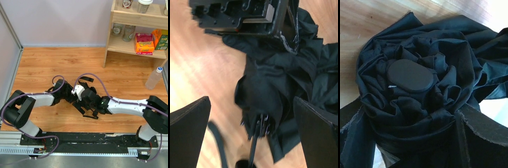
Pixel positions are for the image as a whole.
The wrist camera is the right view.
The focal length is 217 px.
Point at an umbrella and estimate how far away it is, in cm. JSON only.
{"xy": [420, 54], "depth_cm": 12.9}
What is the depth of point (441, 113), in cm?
9.5
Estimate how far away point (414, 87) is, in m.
0.105
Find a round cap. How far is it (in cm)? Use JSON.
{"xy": [410, 75], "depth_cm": 10.9}
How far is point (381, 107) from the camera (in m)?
0.102
